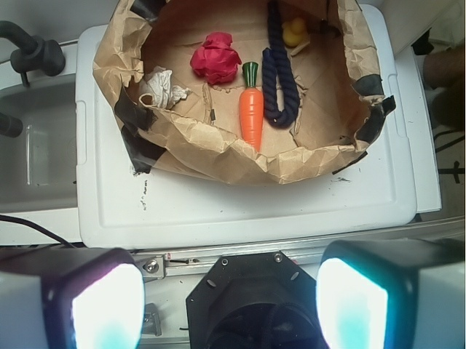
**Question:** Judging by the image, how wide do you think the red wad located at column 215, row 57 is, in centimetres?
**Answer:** roughly 5.0 centimetres

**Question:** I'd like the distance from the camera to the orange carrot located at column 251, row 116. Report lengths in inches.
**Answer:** 10.8 inches, roughly.

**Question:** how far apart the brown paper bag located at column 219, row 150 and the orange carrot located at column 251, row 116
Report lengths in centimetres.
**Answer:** Somewhere around 11.5 centimetres.

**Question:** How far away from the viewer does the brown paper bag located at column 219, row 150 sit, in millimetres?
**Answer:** 178 millimetres.

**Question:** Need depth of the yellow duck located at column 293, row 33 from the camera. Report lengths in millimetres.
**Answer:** 285 millimetres, roughly.

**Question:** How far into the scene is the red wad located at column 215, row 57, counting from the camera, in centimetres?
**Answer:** Roughly 25.8 centimetres from the viewpoint.

